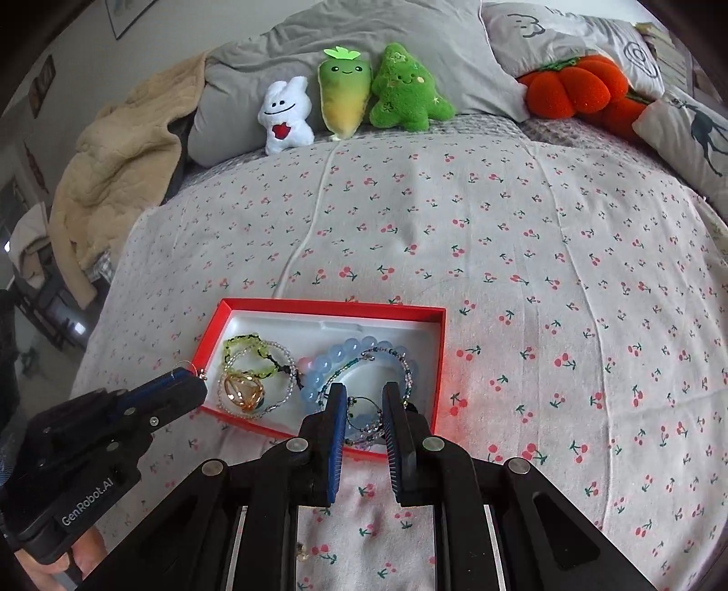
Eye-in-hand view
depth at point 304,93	0.44 meters
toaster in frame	no
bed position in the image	523,254
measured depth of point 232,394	0.18 meters
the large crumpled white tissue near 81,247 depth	large crumpled white tissue not visible
